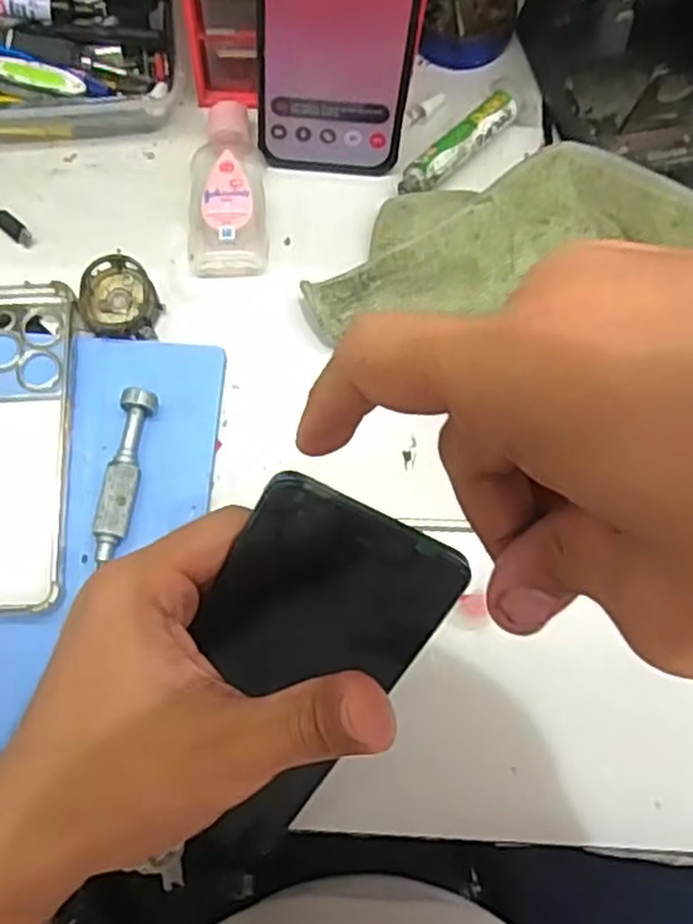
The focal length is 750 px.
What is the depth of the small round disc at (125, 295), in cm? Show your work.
Opposite edges: (119, 251), (119, 338)
Physical size ≈ 4.6 cm
Size in the image = 338 - 251 = 87 px
Depth = focal length · physical size / size in the image = 750 · 4.6 / 87 = 39.7 cm
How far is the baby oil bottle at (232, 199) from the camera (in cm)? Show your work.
Opposite edges: (228, 101), (227, 276)
Physical size ≈ 9.7 cm
Size in the image = √((228 - 227)² + (276 - 101)²) = 175 px
Depth = focal length · physical size / size in the image = 750 · 9.7 / 175 = 41.6 cm
